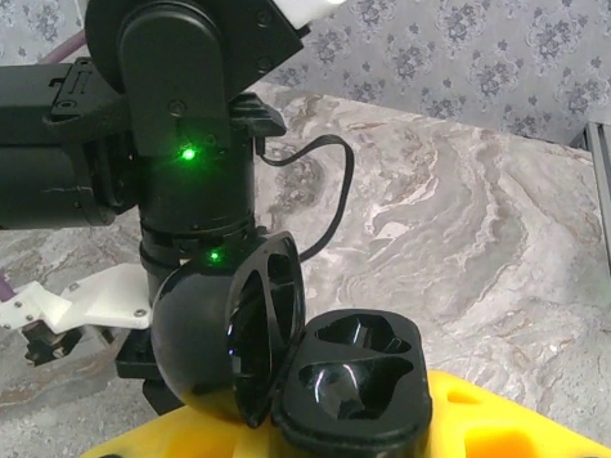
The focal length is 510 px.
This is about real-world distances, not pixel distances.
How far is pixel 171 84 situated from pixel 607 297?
0.41m

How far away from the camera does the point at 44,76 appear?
222 mm

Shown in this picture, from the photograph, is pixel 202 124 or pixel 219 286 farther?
pixel 202 124

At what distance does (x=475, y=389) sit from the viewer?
8.0cm

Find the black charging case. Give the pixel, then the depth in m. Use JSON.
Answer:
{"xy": [350, 389], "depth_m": 0.072}

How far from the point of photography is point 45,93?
212 mm

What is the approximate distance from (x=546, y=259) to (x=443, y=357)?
0.519ft

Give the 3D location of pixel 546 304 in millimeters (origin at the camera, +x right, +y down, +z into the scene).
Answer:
(203, 64, 413)

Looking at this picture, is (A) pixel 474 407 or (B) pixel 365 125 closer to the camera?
(A) pixel 474 407

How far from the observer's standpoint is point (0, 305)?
0.851 feet

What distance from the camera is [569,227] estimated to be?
1.594 feet

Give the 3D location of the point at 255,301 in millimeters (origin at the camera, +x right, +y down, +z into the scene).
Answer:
(-7, 10, 72)

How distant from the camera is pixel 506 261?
448mm

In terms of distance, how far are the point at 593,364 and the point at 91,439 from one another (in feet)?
1.17

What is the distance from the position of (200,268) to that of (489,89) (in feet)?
2.23

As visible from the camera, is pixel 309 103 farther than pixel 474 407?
Yes

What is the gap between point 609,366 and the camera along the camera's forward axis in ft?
1.21

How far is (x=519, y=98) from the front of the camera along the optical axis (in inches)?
25.85
